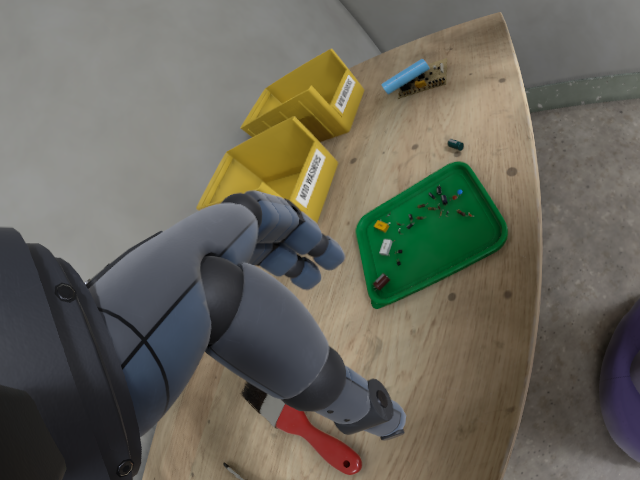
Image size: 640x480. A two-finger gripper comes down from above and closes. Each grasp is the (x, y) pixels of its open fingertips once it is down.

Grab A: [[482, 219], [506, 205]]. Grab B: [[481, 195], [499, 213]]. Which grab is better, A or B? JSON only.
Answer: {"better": "A", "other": "too_narrow"}

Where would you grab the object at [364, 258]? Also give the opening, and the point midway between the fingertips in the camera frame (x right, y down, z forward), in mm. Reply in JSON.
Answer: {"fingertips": [[474, 202], [496, 190]], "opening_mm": 31, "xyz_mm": [192, -50, 322]}

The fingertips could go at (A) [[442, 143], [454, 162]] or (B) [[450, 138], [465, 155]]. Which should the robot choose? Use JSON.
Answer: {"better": "B", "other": "slips"}

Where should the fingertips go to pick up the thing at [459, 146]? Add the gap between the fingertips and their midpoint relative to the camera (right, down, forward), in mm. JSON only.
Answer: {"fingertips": [[450, 155], [462, 138]], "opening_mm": 33, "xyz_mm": [187, -127, 384]}

